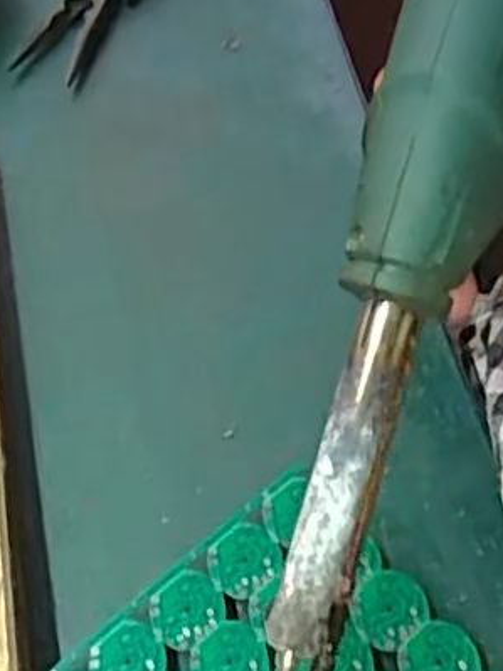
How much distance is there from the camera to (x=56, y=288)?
354 mm

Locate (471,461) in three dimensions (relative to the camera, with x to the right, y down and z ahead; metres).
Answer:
(0.069, 0.039, 0.312)

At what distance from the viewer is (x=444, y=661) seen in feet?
0.901

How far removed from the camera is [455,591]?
0.952 feet

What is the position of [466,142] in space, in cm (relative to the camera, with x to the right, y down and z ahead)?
(5.0, -4.6, 22.2)

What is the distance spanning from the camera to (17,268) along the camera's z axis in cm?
35.2

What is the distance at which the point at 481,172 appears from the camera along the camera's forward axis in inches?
8.76

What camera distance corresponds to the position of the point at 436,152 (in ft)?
0.729

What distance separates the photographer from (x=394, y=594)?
28.3 centimetres

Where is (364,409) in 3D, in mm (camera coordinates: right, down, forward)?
(26, 17, 228)

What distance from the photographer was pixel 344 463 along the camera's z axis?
0.228 metres

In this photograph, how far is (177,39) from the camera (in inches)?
16.05
